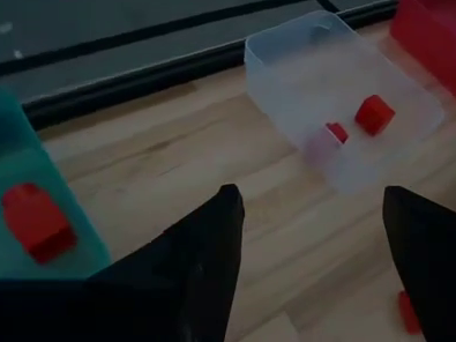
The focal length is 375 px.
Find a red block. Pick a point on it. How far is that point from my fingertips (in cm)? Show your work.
Where the fingertips would meet: pixel (317, 205), depth ≈ 11.0 cm
Red block: pixel (36, 221), depth ≈ 26.5 cm
Ahead = object depth - fingertip depth = 26.5 - 11.0 = 15.5 cm
Right of the fingertips ≈ -18.7 cm
Down from the fingertips ≈ 3.9 cm
Straight-line distance = √(ahead² + right² + down²) = √(15.5² + (-18.7)² + 3.9²) = 24.6 cm
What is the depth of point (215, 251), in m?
0.075
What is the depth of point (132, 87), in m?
0.377
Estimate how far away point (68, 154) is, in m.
0.336
